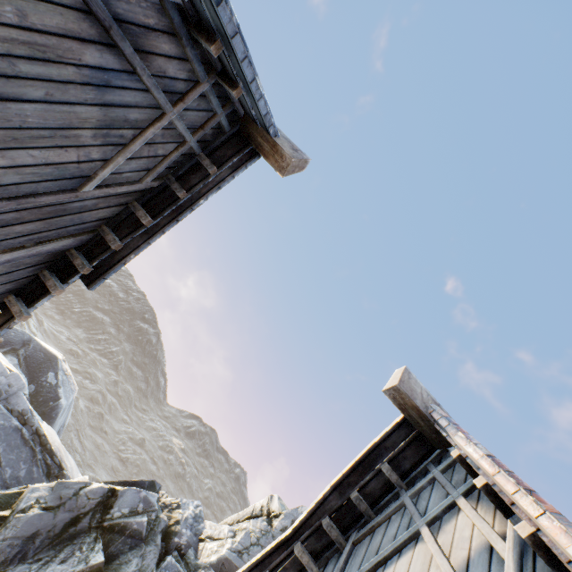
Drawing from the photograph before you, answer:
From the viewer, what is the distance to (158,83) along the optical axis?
2.34 meters

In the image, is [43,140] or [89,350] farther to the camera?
[89,350]

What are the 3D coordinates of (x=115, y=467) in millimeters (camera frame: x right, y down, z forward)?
(-26584, 28399, 44656)

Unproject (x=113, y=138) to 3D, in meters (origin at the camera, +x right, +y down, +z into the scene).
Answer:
(-1.47, -1.26, 2.45)

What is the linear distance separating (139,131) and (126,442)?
65821mm

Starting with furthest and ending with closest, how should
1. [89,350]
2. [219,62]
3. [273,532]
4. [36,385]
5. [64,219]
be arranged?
[89,350] → [36,385] → [273,532] → [64,219] → [219,62]

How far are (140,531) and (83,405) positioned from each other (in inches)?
1982

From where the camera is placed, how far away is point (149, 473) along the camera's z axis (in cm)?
5366

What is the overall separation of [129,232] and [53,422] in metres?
20.2

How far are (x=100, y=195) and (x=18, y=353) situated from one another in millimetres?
21516

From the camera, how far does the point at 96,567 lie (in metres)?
5.88

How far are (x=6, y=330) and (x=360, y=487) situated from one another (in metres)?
4.11

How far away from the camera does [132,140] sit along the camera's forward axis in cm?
256

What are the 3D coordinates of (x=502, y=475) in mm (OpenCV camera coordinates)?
(1350, 1183, 1781)

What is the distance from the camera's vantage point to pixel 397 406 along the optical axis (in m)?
3.14

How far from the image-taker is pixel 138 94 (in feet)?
7.54

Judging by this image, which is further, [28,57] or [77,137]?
[77,137]

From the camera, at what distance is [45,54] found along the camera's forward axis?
5.73 feet

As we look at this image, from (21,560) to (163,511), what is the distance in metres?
3.25

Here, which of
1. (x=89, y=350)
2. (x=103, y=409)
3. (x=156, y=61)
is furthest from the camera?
(x=89, y=350)

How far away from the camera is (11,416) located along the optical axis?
30.2 feet

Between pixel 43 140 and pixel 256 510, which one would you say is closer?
pixel 43 140

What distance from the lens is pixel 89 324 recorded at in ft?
242
